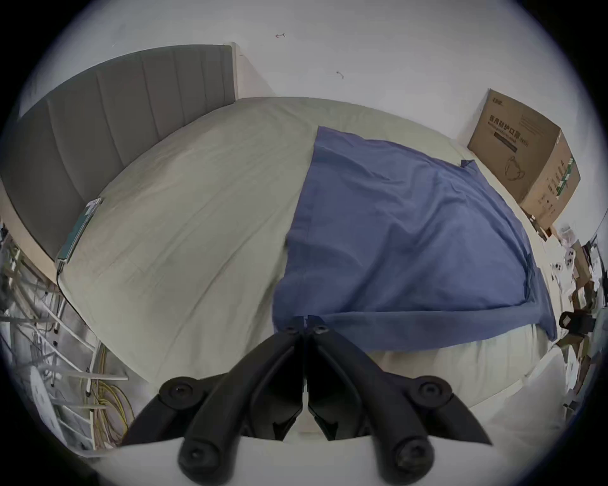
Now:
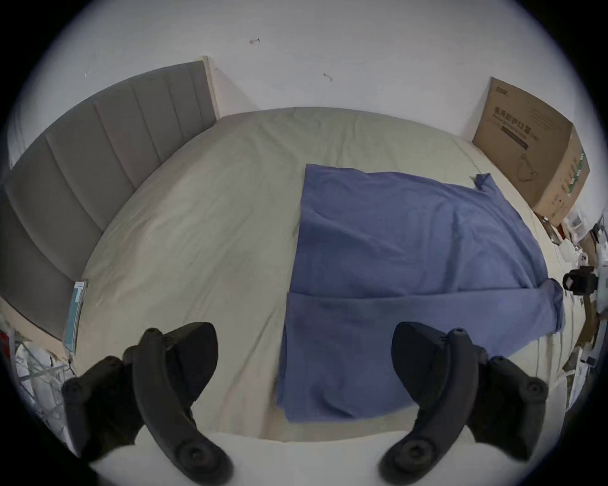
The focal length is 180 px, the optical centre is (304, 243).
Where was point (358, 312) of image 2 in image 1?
[358, 200]
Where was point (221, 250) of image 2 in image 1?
[249, 163]
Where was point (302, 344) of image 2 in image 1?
[314, 211]
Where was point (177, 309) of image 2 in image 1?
[203, 195]
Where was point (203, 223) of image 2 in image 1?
[232, 151]
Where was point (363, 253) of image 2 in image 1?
[360, 173]
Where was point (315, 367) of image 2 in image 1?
[325, 226]
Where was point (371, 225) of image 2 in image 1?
[366, 162]
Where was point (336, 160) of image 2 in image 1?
[342, 129]
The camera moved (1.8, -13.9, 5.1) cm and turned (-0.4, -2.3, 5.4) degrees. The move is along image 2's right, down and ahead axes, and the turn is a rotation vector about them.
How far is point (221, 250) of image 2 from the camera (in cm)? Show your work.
In image 1: (249, 163)
Lens distortion: too large to triangulate
Estimated depth ≈ 22.9 cm
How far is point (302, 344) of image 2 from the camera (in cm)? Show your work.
In image 1: (314, 211)
Lens distortion: too large to triangulate
Estimated depth ≈ 15.8 cm
